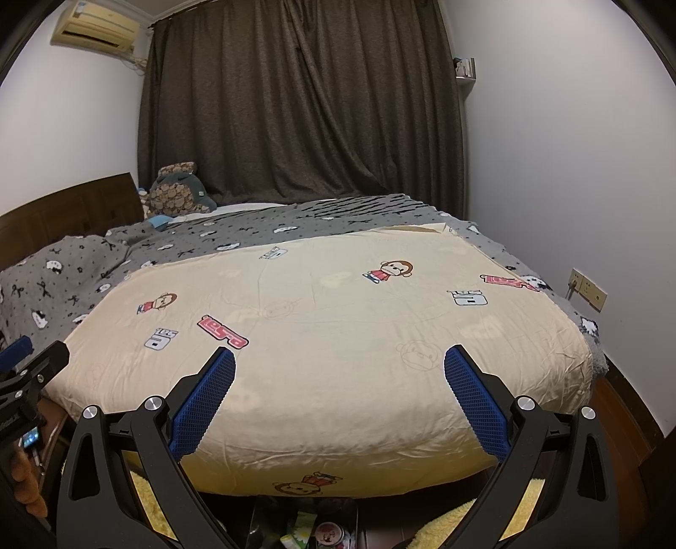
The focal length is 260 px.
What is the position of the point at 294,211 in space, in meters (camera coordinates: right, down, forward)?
(-0.208, -0.324, 1.236)

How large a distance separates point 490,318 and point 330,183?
5.006 feet

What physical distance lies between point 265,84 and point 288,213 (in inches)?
41.23

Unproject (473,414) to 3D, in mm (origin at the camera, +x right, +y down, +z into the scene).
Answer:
(52, 52, 79)

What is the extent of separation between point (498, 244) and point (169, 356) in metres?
0.85

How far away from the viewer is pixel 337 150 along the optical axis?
5.250 feet

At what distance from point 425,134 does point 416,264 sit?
148.2 centimetres

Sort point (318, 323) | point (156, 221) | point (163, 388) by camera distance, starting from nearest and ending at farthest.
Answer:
point (163, 388), point (318, 323), point (156, 221)

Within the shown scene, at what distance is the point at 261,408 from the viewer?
0.928ft

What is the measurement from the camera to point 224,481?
0.938 ft

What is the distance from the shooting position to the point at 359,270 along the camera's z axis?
597mm

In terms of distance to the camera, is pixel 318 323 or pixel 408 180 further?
pixel 408 180

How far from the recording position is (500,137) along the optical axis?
126.5 cm

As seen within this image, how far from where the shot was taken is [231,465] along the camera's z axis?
0.26 meters

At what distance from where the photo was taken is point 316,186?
167.2 cm

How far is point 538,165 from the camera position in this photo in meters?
1.02

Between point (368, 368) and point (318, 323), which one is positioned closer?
point (368, 368)

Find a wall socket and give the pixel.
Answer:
(587, 289)
